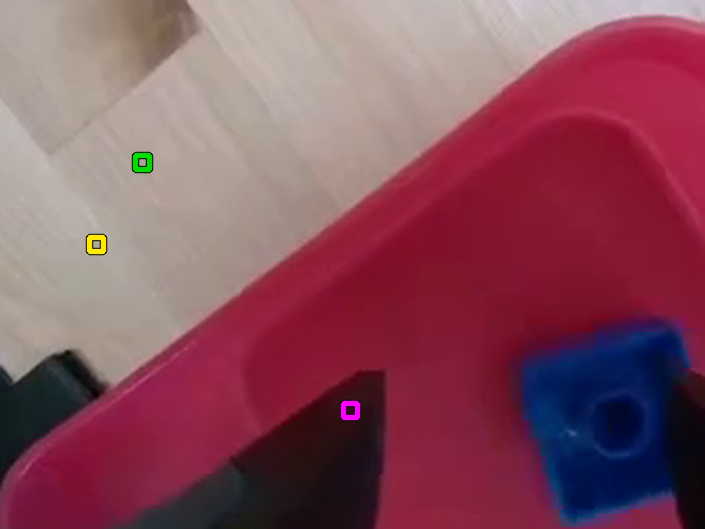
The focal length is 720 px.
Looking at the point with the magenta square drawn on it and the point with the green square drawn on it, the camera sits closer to the point with the magenta square drawn on it.
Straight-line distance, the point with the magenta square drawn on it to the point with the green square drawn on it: 0.096 meters.
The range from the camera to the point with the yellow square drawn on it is 0.172 meters.
